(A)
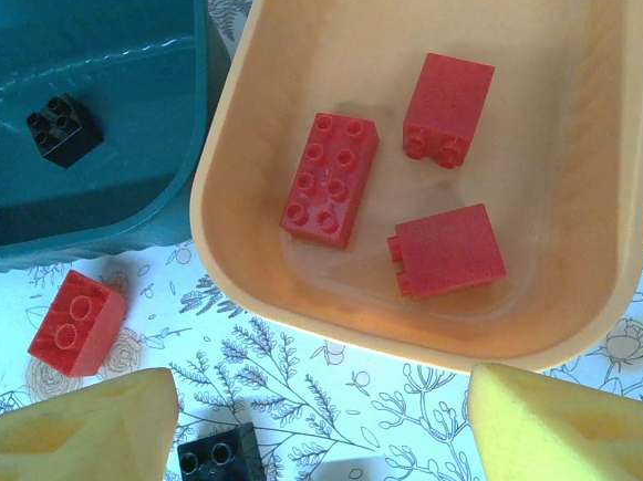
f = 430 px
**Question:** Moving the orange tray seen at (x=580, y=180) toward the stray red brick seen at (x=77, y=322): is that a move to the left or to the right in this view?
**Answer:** left

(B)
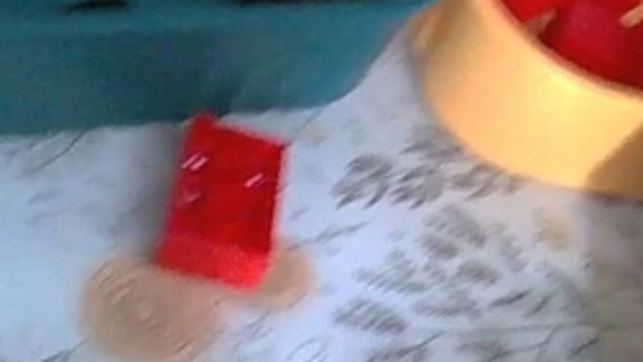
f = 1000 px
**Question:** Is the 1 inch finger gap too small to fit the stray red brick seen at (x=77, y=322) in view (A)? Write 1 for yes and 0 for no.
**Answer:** 1

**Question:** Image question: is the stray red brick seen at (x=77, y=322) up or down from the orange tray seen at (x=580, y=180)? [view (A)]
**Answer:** down

